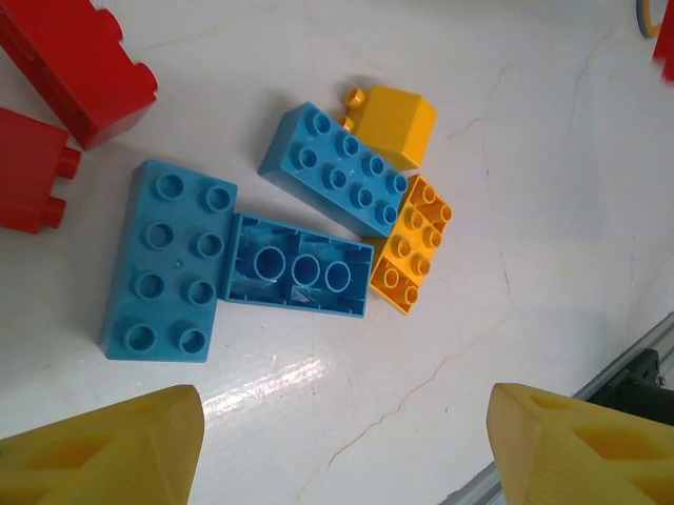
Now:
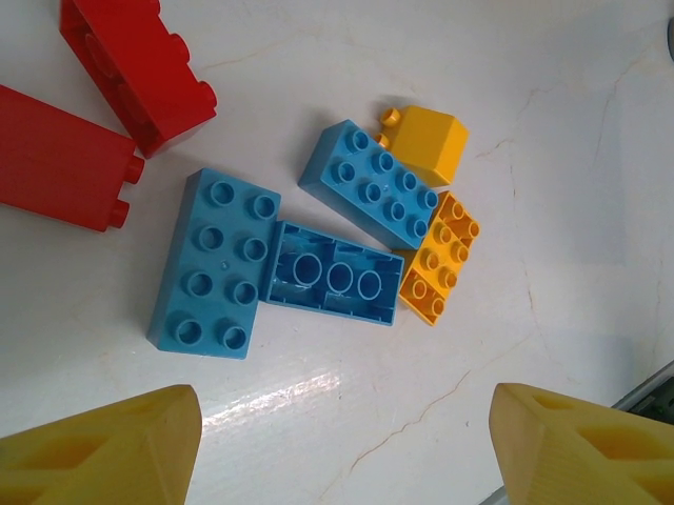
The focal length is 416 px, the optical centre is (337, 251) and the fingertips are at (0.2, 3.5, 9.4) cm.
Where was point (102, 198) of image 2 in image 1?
[32, 196]
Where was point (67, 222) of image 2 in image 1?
out of view
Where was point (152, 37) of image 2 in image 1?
[76, 13]
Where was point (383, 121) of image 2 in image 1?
[348, 102]
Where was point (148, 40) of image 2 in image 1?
[72, 17]
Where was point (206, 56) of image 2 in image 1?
[148, 35]
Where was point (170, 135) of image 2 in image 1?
[104, 124]
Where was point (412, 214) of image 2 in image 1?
[380, 199]
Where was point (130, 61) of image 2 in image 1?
[49, 40]
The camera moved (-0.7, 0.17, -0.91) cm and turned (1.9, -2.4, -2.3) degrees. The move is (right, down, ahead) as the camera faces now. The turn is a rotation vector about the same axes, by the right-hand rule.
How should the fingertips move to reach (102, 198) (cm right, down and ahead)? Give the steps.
In image 1: (32, 196)
Lens distortion: small
With the camera's turn undone = (32, 196) rotated by (-1.9, 2.4, 2.3) degrees = (61, 200)
Shift in x = 61 - 102 = -41 px
Pixels from centre = 61 - 337 = -276 px
Depth = (focal length · move right - pixels from centre · move ahead) / shift = (416 · (-0.7) - (-276) · (-0.91)) / (-41) = (-291.2 - 251.16) / (-41) = -542.36 / (-41) = 13.2 cm
Right of the camera = (x - centre x) · depth / focal length = (102 - 337) · 13.2 / 416 = -7.5 cm
Down from the camera = (y - centre y) · depth / focal length = (198 - 251) · 13.2 / 416 = -1.7 cm
Offset = (right, down, depth) - fingertips = (-7.5, -1.7, 13.2) - (0.2, 3.5, 9.4) = (-7.7, -5.2, 3.8) cm
Between the fingers? no
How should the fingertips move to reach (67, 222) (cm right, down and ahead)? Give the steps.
In image 1: out of view, so can't triangulate
Depth by eye ≈ 12.3 cm
Right of the camera = (x - centre x) · depth / focal length = (67 - 337) · 12.3 / 416 = -8.0 cm
Down from the camera = (y - centre y) · depth / focal length = (222 - 251) · 12.3 / 416 = -0.9 cm
Offset = (right, down, depth) - fingertips = (-8.0, -0.9, 12.3) - (0.2, 3.5, 9.4) = (-8.2, -4.4, 2.9) cm
Between the fingers? no
